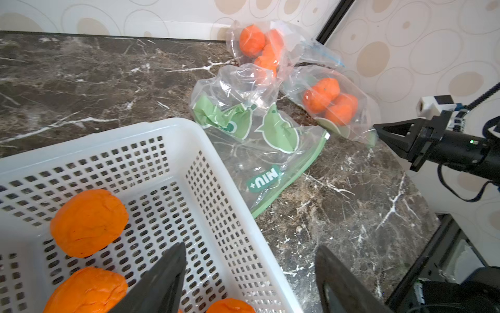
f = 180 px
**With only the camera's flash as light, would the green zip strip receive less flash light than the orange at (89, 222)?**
yes

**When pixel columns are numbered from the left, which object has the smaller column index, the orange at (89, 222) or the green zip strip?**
the orange

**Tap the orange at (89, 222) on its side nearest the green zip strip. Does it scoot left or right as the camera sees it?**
left

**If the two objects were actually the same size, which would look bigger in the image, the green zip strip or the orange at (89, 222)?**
the orange

